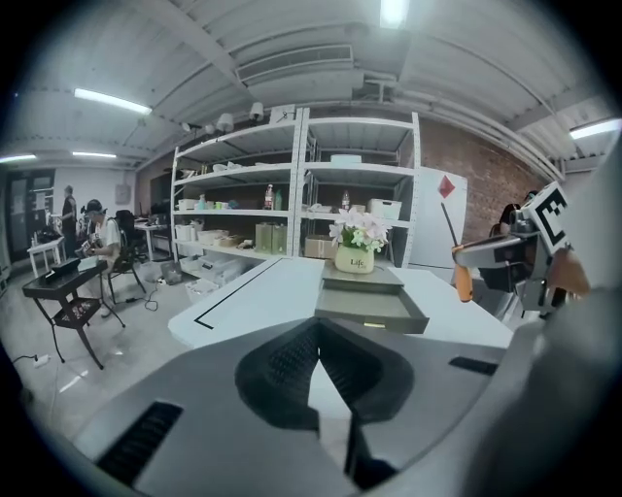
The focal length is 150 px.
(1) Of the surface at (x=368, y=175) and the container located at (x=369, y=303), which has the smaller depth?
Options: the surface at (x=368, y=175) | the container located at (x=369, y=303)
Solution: the container located at (x=369, y=303)
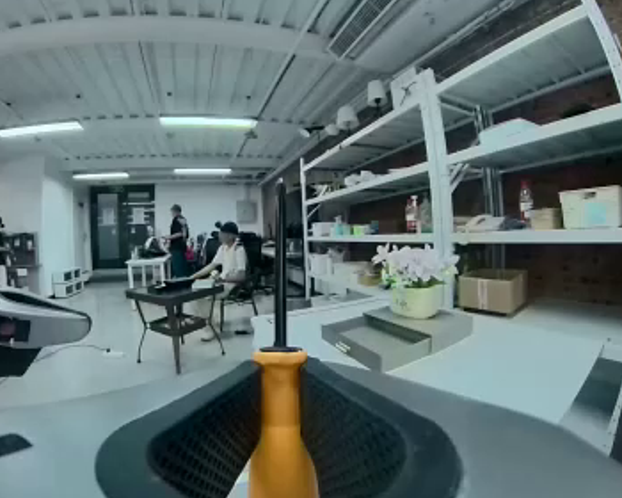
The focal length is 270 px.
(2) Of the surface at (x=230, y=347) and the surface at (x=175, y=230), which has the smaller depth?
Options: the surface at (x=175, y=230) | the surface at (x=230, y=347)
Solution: the surface at (x=230, y=347)
